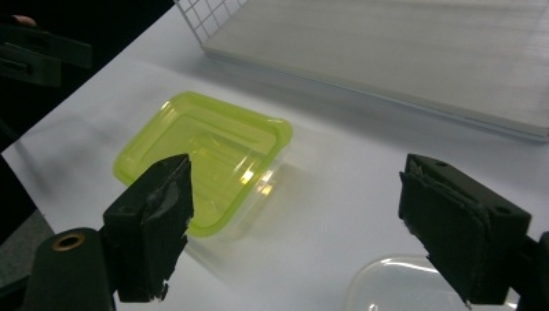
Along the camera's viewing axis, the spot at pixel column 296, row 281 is 0.22 m out.
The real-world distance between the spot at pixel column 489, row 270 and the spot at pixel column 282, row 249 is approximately 0.18 m.
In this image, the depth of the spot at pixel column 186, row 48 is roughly 0.45 m.
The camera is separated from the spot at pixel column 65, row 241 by 0.06 m.
